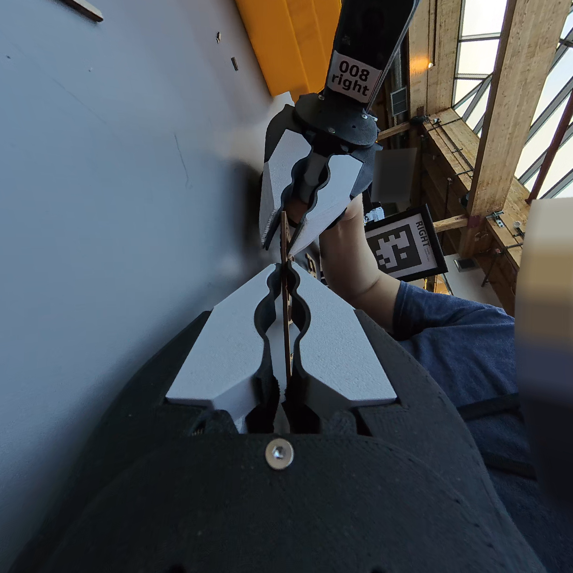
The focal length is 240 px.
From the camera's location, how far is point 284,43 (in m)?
0.271

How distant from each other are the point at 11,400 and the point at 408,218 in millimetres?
978

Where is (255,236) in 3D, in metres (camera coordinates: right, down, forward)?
(-0.025, -0.040, 0.193)

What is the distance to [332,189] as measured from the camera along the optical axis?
170 millimetres

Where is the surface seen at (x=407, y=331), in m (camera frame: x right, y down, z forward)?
(0.214, 0.080, 0.425)

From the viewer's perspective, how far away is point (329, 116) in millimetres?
196

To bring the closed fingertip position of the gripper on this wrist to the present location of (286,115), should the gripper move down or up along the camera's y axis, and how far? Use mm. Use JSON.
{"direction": "up", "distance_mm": 123}

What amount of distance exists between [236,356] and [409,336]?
0.426 metres

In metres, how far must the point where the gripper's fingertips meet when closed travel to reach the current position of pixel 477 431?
0.304

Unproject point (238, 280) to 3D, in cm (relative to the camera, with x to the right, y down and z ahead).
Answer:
(-3.1, -0.4, 15.5)

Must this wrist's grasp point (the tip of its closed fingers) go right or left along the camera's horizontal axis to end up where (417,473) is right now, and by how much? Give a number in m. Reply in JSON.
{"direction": "right", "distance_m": 0.026}

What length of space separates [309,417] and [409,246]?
32.53 inches

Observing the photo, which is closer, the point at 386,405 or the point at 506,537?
the point at 506,537

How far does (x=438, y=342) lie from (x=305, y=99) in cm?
36.7

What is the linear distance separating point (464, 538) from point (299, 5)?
15.33 inches

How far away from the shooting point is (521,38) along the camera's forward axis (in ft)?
9.129

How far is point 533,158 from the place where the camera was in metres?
4.481

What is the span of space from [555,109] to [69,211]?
22.203 feet

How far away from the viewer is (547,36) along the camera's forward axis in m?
2.750

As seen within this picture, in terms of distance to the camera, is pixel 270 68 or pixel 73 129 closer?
pixel 73 129

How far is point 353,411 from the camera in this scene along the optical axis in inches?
2.45

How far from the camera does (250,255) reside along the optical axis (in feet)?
0.585

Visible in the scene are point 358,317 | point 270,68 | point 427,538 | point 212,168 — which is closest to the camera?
point 427,538

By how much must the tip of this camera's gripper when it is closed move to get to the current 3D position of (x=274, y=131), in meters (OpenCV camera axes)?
(-0.009, -0.104, 0.030)

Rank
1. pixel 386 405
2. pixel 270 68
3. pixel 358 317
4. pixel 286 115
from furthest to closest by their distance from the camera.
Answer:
pixel 270 68 > pixel 286 115 > pixel 358 317 > pixel 386 405

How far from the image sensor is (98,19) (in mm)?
93

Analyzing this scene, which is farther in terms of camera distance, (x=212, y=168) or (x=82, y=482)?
(x=212, y=168)
